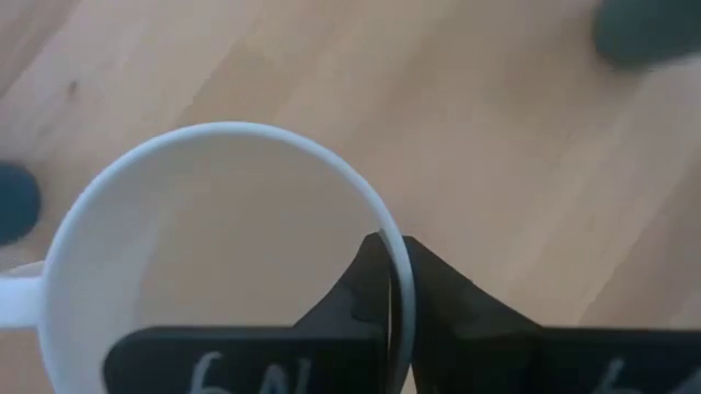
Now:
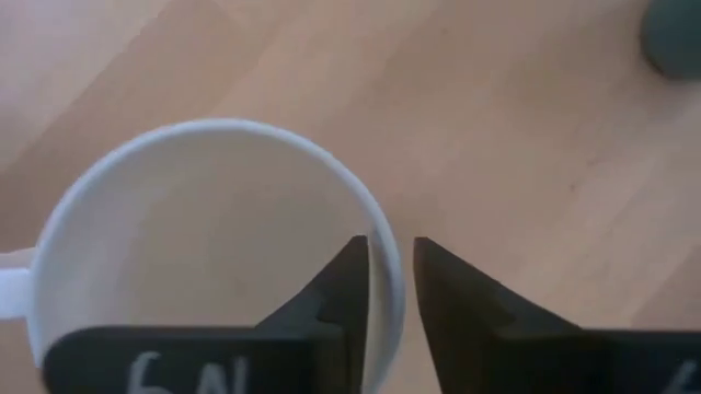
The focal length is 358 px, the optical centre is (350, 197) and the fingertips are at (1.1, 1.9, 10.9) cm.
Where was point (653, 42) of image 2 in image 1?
[604, 41]
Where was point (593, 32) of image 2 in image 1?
[554, 39]
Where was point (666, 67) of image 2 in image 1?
[616, 62]
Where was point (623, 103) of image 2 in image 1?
[584, 94]
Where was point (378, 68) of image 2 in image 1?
[388, 84]
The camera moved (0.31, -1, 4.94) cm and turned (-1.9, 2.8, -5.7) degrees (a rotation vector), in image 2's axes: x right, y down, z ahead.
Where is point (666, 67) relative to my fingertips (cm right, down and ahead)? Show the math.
Same point in image 1: (616, 62)
Lens distortion: small
Corrected for the turn = (616, 62) rotated by (1.9, -2.8, 5.7) degrees = (605, 79)
Shift in x = 605 − 666 = -61 px
Pixels from centre = 605 − 350 = 255 px
Depth = (focal length × move right − pixels from centre × move ahead) ÷ shift = (358 × 0.31 − 255 × 4.94) ÷ (-61) = (110.98 − 1259.7) ÷ (-61) = -1148.72 ÷ (-61) = 18.8 cm
Right of the camera ≈ 16.8 cm
Down from the camera ≈ -7.0 cm
From the fingertips = (right, down, depth) − fingertips = (16.8, -7.0, 18.8) − (1.1, 1.9, 10.9) = (15.7, -8.9, 7.9) cm
Between the fingers? no
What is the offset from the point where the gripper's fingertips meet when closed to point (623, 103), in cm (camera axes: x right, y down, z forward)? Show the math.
Same point in image 1: (584, 94)
Lens distortion: small
Corrected for the turn = (584, 94) rotated by (1.9, -2.8, 5.7) degrees = (571, 107)
Shift in x = 571 − 623 = -52 px
Pixels from centre = 571 − 350 = 221 px
Depth = (focal length × move right − pixels from centre × move ahead) ÷ shift = (358 × 0.31 − 221 × 4.94) ÷ (-52) = (110.98 − 1091.74) ÷ (-52) = -980.76 ÷ (-52) = 18.9 cm
Right of the camera ≈ 14.7 cm
Down from the camera ≈ -5.0 cm
From the fingertips = (right, down, depth) − fingertips = (14.7, -5.0, 18.9) − (1.1, 1.9, 10.9) = (13.6, -6.9, 8.0) cm
Between the fingers? no
